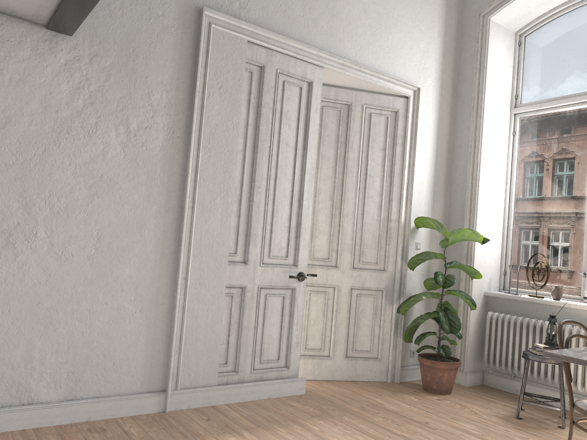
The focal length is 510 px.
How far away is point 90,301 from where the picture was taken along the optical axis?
3.31 m

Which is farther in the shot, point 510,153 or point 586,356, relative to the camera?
point 510,153

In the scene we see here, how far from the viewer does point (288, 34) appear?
4199mm

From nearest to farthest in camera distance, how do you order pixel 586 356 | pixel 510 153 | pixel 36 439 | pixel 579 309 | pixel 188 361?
pixel 586 356 < pixel 36 439 < pixel 188 361 < pixel 579 309 < pixel 510 153

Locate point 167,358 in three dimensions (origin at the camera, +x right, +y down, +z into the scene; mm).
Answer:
(-897, 960, 3624)

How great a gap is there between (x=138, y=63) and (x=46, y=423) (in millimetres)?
2402

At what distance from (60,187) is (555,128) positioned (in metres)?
4.55

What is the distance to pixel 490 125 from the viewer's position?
17.2 feet

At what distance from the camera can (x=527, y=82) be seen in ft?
17.6

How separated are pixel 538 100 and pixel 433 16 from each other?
1.38m

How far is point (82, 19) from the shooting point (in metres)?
2.94

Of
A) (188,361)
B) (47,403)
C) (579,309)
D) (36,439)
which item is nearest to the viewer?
(36,439)

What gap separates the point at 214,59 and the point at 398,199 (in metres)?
2.25

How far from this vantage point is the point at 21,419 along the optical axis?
3.06m

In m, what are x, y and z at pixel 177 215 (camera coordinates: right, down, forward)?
(-0.83, -0.06, 3.66)

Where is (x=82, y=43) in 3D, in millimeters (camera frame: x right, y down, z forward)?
(-1355, -1165, 3268)

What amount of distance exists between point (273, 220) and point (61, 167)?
5.44 feet

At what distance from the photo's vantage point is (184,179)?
12.1 feet

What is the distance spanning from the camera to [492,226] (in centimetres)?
527

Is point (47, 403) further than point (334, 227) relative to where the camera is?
No

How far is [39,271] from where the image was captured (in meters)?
3.14

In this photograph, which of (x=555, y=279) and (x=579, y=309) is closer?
(x=579, y=309)

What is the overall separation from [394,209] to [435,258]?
2.01ft
